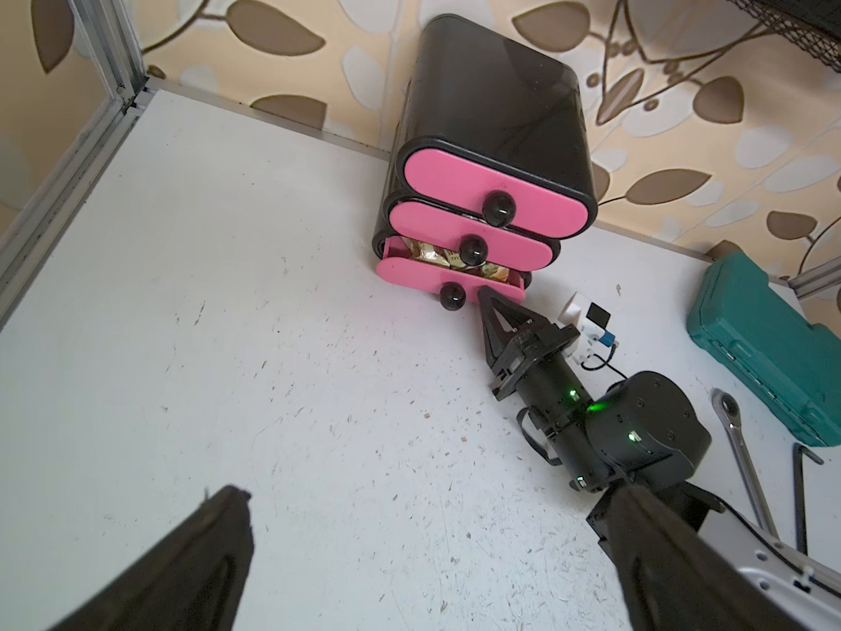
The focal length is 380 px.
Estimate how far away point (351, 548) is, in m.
0.32
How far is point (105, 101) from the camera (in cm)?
46.5
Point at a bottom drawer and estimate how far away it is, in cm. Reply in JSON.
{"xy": [399, 271], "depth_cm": 41.9}
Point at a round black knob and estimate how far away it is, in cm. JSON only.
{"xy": [497, 210], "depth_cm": 33.0}
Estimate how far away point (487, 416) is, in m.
0.41
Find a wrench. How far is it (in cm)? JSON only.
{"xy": [726, 409], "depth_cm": 52.2}
